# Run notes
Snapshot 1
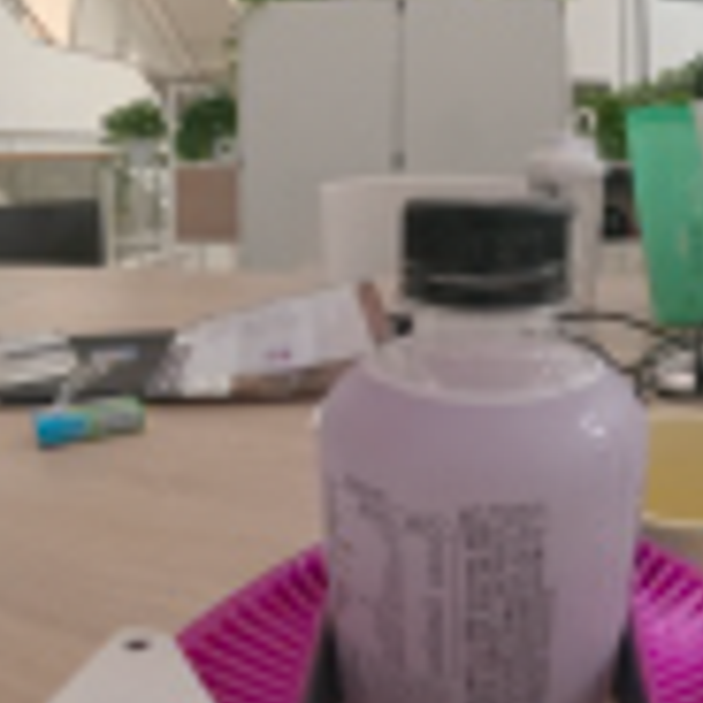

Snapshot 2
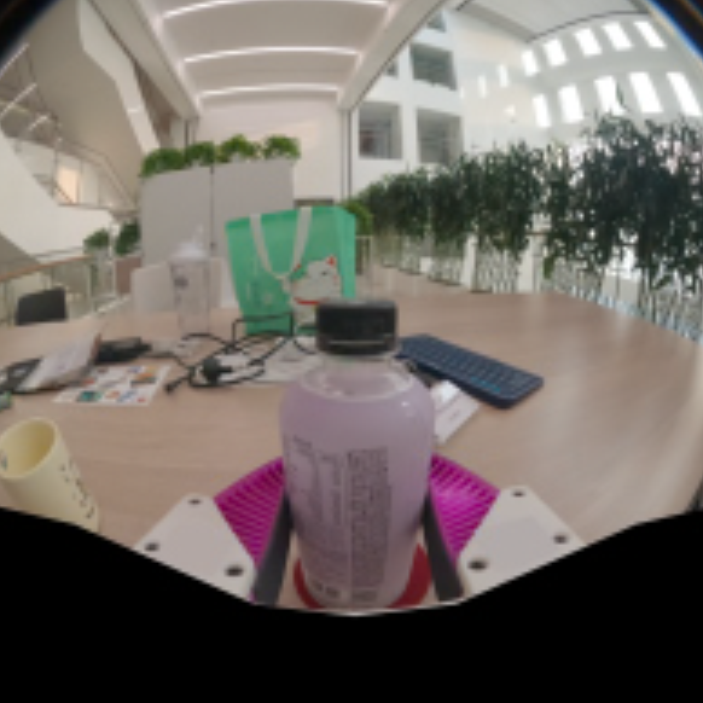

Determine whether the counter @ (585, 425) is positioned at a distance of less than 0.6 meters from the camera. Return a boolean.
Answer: True
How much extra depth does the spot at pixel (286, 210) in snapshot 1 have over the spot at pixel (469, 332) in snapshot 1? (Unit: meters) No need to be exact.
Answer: 3.1 meters.
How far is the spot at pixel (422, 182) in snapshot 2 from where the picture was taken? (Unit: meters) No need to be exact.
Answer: 3.6 meters.
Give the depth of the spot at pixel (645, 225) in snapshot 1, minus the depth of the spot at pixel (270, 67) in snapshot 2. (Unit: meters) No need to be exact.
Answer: -3.9 meters.
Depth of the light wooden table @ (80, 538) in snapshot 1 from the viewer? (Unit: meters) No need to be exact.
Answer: 0.3 meters.
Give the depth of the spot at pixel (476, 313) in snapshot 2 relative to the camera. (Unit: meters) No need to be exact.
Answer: 0.8 meters.
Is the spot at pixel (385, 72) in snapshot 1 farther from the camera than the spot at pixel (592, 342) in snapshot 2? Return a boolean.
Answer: True
